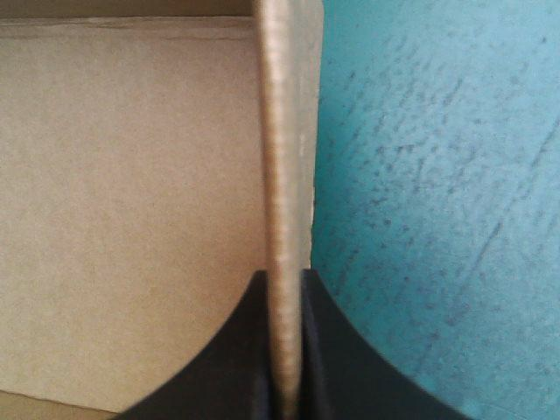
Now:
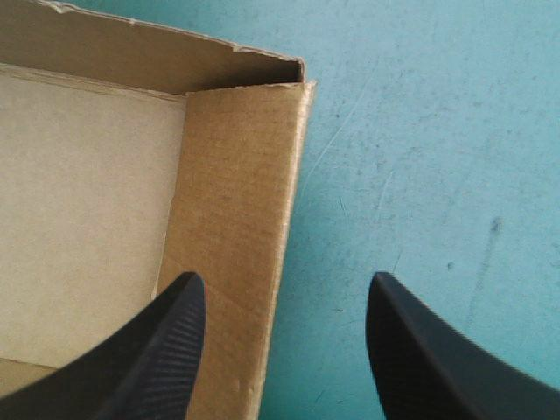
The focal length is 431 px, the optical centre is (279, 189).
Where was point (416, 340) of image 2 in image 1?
on the gripper
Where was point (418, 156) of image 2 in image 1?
out of view
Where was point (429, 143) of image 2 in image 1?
out of view
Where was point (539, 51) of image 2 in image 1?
out of view
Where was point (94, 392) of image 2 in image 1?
on the gripper
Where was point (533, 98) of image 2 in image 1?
out of view
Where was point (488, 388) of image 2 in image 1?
on the gripper
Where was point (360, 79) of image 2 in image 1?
out of view
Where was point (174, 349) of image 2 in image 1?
on the gripper
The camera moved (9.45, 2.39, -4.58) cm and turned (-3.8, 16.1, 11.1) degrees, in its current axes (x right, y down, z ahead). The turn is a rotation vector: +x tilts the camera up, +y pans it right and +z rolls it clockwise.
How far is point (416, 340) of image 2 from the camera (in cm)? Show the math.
Match in image 1: it moves with the camera, so can't triangulate
Depth by eye ≈ 8.4 cm
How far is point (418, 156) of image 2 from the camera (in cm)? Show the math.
Match in image 1: out of view, so can't triangulate
Depth by eye ≈ 27.1 cm
